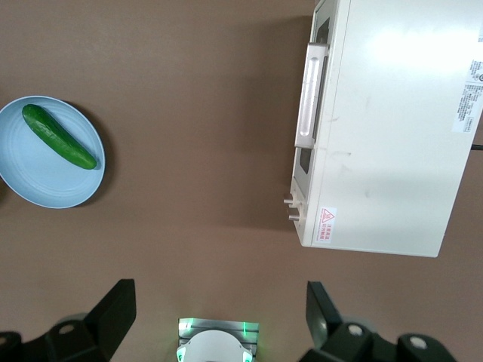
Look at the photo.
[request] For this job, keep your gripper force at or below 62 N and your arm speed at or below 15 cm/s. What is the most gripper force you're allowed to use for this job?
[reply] 62 N
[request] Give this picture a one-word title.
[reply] Cucumber
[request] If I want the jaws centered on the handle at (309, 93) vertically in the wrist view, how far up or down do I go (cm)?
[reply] Up: 13.7 cm
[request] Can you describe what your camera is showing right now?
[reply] I'm looking down at a brown surface with a cucumber on a light blue plate at the left, a white appliance with a handle at the upper right, and dark gripper parts along the bottom edge.
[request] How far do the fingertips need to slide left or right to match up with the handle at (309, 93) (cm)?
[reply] Right: 9.3 cm
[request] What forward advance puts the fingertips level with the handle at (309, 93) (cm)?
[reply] ~24.2 cm
